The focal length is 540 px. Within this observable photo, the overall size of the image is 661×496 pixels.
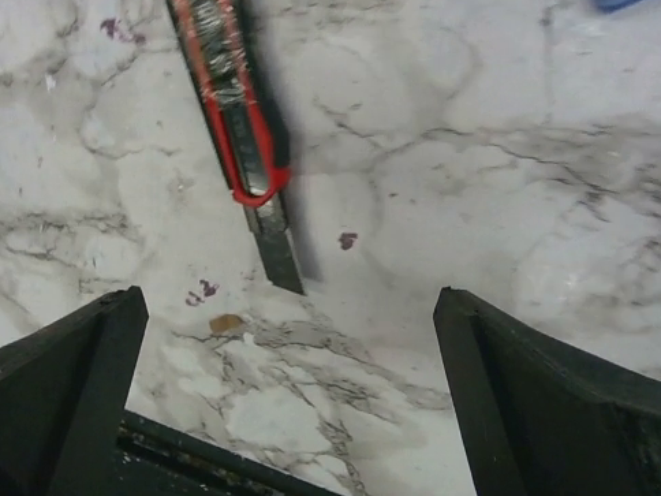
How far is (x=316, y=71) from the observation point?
23.1cm

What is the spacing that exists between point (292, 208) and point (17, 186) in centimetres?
16.0

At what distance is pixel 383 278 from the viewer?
0.251 meters

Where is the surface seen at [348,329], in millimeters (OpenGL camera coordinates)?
(9, -40, -263)

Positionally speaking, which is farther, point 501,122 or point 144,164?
point 144,164

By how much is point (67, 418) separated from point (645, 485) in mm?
97

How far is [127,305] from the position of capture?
0.455 feet

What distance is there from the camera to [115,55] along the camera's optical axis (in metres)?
0.251

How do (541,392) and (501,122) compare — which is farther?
(501,122)

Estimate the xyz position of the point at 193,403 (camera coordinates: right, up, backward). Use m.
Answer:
(-0.077, -0.087, -0.299)

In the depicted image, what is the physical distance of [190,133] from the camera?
25.3 cm

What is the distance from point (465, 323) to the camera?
12.2cm

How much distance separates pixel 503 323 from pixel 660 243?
0.476ft

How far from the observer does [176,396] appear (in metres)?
0.301

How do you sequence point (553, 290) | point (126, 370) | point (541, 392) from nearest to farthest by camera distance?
1. point (541, 392)
2. point (126, 370)
3. point (553, 290)

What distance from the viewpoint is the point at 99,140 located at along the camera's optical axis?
26.6 cm

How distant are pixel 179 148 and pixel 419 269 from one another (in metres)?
0.129

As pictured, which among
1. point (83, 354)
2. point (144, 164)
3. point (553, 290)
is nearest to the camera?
point (83, 354)

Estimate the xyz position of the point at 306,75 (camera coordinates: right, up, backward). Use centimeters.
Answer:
(-1.1, 7.6, -23.3)

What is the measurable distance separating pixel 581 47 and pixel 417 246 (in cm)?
10.2

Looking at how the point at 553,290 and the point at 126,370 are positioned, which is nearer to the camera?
the point at 126,370

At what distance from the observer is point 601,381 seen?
0.083m

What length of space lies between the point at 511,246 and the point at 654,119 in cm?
7.2
